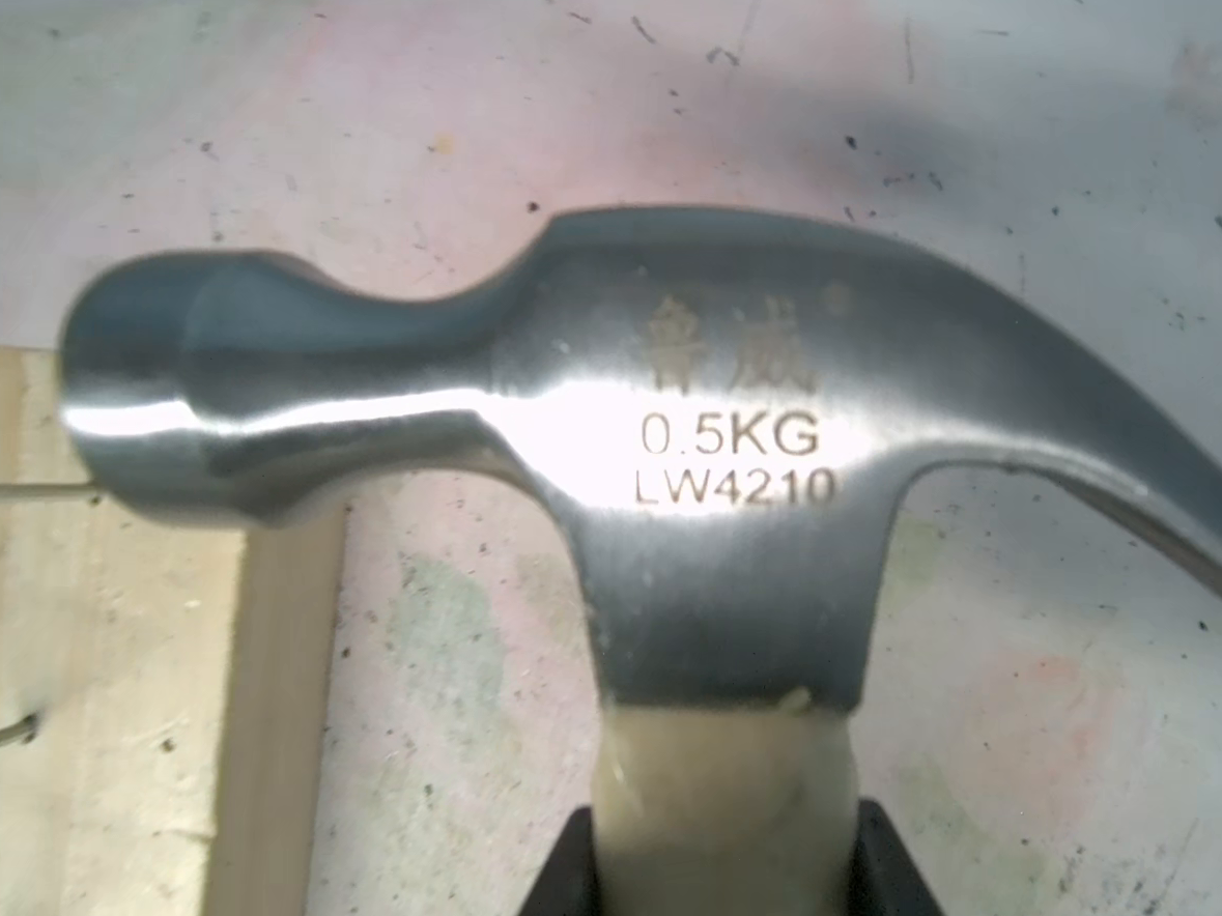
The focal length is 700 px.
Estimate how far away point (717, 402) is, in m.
0.064
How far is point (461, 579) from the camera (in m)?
0.201
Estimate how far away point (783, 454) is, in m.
0.064
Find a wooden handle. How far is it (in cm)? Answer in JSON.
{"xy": [723, 793], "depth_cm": 7.2}
